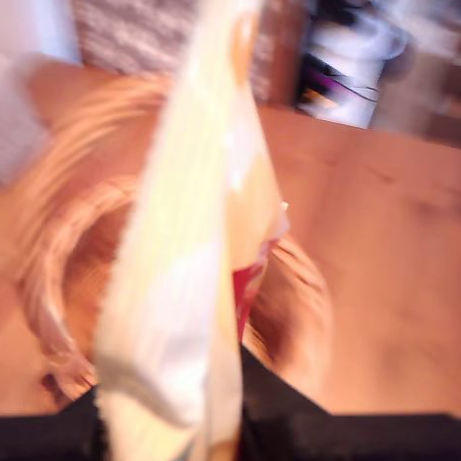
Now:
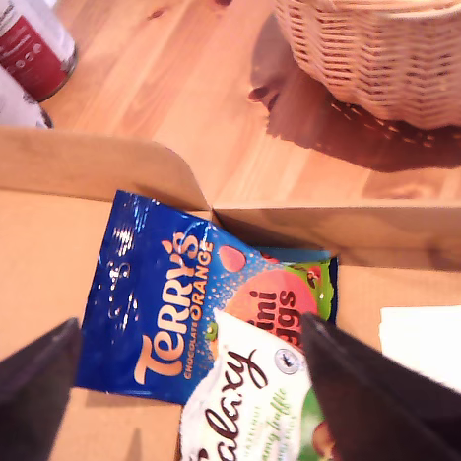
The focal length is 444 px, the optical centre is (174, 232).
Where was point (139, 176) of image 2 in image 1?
out of view
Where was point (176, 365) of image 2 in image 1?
out of view
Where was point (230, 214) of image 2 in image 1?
out of view
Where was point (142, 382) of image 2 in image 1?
out of view
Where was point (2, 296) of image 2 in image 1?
out of view
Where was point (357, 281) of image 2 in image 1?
out of view
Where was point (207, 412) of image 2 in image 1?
out of view
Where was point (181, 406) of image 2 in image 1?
out of view
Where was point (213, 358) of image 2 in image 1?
out of view
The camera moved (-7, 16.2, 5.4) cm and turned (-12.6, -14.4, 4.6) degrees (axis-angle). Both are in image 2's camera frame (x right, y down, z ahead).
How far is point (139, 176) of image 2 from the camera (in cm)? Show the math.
Match in image 1: out of view, so can't triangulate
Estimated depth ≈ 26.5 cm
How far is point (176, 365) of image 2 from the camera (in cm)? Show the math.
Match in image 1: out of view, so can't triangulate
Estimated depth ≈ 23.7 cm
